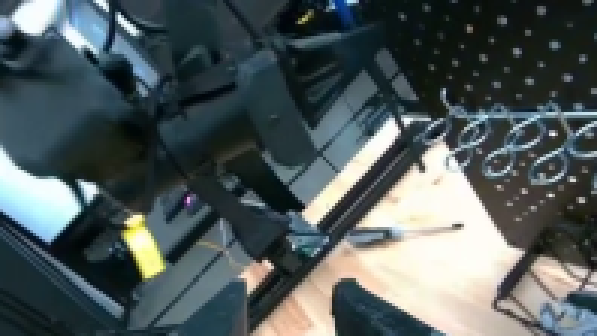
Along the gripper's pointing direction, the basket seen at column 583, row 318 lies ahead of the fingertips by 223 millimetres.
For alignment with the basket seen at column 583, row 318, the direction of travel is right.
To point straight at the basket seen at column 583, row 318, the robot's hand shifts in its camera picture down.
